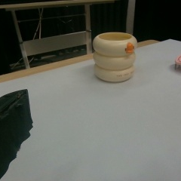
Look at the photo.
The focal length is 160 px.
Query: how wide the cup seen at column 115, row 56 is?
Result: 94mm, roughly.
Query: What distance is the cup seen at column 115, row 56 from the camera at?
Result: That's 360mm.
